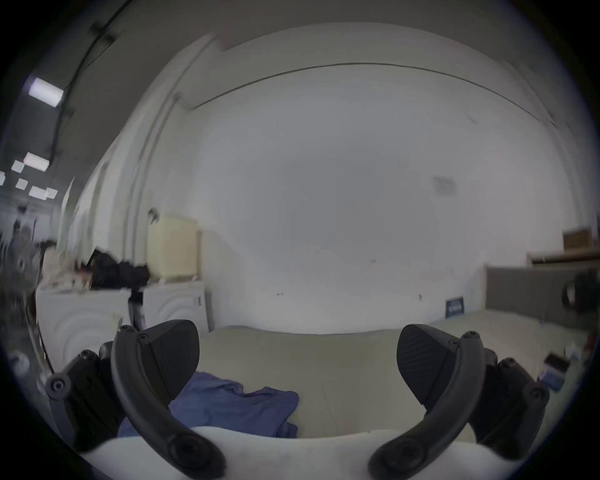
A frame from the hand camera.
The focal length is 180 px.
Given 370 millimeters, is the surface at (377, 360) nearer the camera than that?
No.
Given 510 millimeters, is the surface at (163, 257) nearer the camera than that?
No.
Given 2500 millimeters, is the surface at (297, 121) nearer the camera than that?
Yes.
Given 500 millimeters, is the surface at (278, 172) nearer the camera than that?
No.
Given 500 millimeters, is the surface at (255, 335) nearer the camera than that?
No.
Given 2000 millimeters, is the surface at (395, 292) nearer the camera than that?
Yes.
